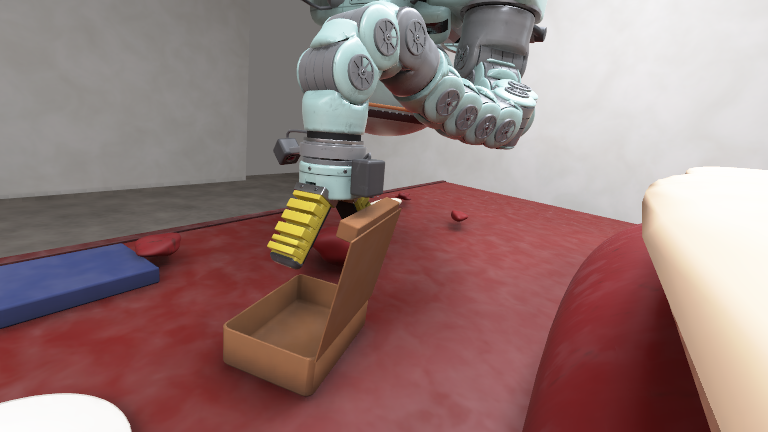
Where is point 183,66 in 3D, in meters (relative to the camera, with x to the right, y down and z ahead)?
(-2.436, -1.817, 4.054)

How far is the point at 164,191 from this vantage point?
13.173 ft

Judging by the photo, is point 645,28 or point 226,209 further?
point 226,209

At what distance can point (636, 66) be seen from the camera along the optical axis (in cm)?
231.1

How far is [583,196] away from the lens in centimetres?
260.1

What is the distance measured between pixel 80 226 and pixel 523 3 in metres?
3.51

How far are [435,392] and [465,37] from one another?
60.5 centimetres

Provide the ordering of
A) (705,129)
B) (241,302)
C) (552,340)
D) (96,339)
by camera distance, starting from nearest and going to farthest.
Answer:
1. (552,340)
2. (96,339)
3. (241,302)
4. (705,129)

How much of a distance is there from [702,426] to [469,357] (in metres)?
0.35

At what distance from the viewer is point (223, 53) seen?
14.485ft

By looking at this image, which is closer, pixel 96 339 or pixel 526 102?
pixel 96 339

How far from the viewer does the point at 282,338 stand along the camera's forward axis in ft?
1.43

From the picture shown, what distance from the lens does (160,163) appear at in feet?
13.50

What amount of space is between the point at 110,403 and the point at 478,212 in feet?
4.00

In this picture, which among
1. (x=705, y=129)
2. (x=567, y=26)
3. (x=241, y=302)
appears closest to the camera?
(x=241, y=302)

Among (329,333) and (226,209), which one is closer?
(329,333)

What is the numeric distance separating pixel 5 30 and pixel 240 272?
407.4 cm

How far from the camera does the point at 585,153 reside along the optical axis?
2549 mm

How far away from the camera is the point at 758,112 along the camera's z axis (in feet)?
6.69

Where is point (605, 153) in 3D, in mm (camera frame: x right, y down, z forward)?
(1648, -465, 2482)

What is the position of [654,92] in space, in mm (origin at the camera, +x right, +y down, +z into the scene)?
(1850, -845, 2282)

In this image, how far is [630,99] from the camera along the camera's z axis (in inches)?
92.75

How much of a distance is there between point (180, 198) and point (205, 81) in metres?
1.61
